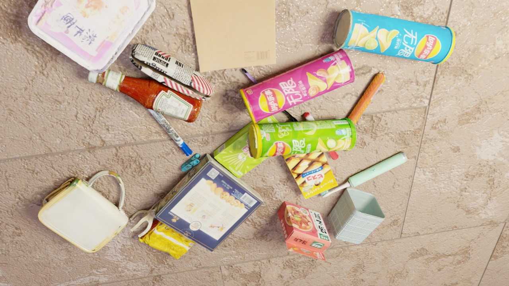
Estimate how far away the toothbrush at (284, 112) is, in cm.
75.4
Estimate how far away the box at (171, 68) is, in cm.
67.0
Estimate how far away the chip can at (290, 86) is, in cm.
70.0
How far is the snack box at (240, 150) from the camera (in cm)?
79.9
